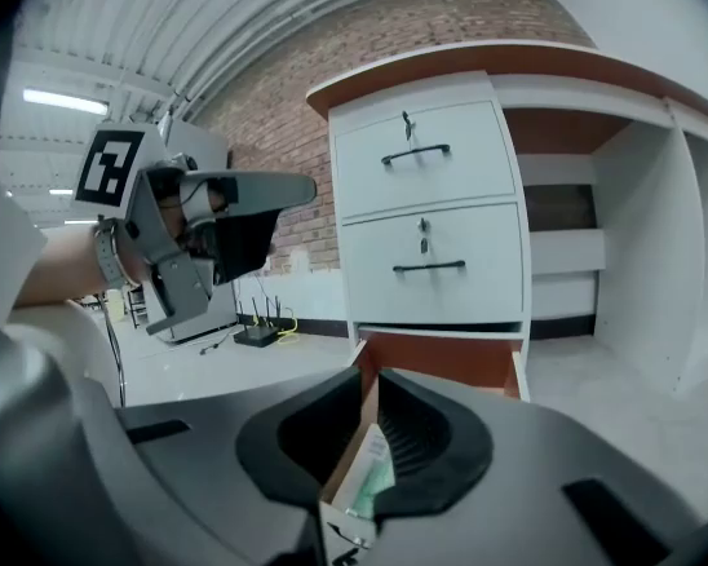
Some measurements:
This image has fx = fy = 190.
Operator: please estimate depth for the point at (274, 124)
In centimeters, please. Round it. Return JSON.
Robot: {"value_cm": 108}
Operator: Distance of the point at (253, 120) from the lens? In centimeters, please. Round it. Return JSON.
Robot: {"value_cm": 117}
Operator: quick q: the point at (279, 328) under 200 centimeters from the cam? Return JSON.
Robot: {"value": true}
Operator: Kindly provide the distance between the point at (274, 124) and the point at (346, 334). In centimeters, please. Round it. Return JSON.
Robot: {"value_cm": 145}
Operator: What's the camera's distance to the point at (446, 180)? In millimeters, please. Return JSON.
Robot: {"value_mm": 265}
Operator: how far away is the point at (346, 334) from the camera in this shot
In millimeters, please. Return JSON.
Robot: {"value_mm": 980}
